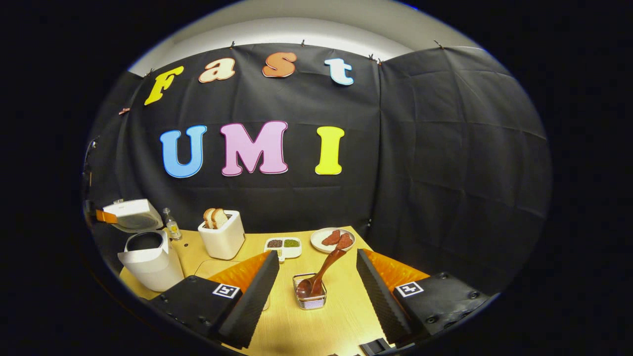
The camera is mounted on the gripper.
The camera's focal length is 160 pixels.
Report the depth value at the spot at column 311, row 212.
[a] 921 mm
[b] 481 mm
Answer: a
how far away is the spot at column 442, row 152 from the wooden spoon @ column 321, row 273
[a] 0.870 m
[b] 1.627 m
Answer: a
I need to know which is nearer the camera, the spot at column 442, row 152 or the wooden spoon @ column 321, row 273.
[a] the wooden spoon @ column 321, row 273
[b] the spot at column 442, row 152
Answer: a
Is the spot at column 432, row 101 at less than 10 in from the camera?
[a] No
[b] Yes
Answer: a
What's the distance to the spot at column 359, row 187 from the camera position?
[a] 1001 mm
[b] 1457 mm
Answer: a
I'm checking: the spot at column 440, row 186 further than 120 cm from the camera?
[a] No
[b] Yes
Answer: a
